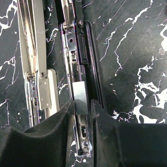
length estimate for the strip near (81, 95): 0.033 metres.
width (the strip near (81, 95)): 0.014 metres.
distance the strip near (81, 95) to the stapler near (76, 45): 0.049 metres.
the strip near (81, 95) depth: 0.151 metres.
